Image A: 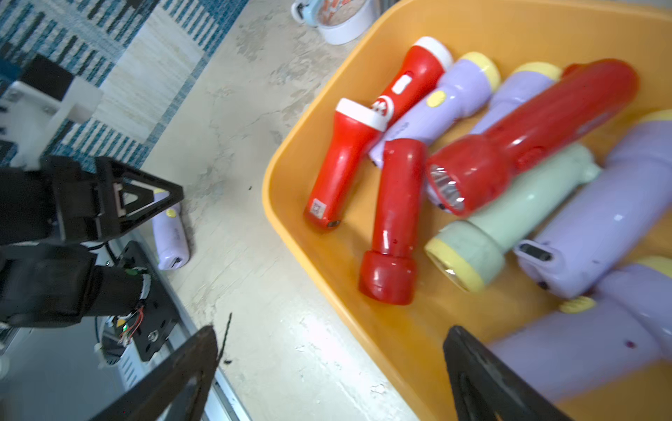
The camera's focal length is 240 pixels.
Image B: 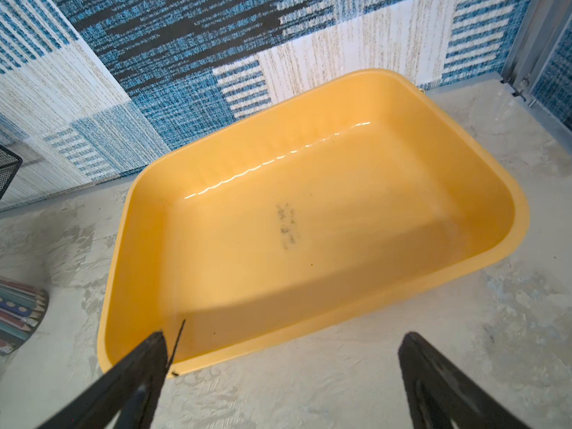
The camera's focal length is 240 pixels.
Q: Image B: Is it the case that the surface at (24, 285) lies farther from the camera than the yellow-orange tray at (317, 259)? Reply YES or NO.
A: YES
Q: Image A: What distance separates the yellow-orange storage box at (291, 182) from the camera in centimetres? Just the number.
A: 25.1
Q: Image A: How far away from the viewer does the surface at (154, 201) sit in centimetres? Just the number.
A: 26.4
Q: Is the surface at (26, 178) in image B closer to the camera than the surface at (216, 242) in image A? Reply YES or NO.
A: NO
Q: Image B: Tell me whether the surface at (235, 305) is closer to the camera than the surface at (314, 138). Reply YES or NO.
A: YES
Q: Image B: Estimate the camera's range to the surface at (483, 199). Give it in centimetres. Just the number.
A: 20.3
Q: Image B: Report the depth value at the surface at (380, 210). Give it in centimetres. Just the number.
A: 27.5
